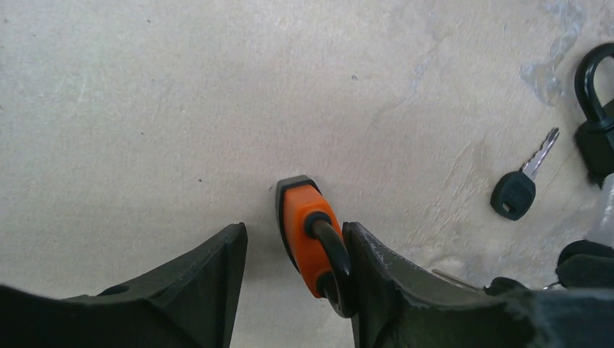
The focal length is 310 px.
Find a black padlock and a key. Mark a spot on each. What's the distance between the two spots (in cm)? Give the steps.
Black padlock: pixel (595, 130), depth ≈ 18.0 cm
Key: pixel (512, 197), depth ≈ 18.5 cm
Gap across the image ≈ 6.0 cm
Depth gap = 18.5 − 18.0 = 0.5 cm
Total distance = √(gap across the image² + depth gap²) = √(6.0² + 0.5²) = 6.0 cm
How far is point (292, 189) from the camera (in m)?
0.143
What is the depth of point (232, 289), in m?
0.124
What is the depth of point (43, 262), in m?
0.138
